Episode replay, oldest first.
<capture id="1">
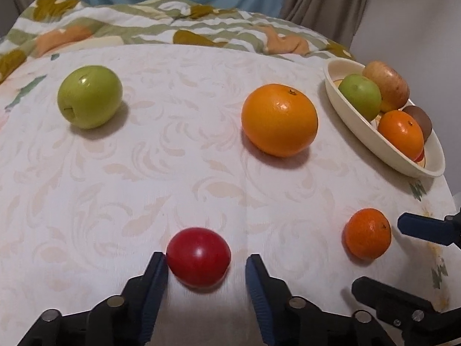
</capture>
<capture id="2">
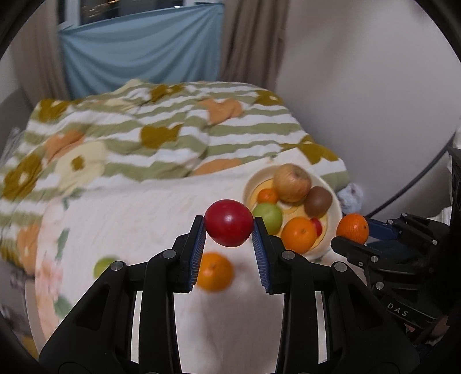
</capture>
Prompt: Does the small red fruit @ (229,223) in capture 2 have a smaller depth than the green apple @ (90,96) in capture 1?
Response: Yes.

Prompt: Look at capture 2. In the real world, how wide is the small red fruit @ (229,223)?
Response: About 3.2 centimetres.

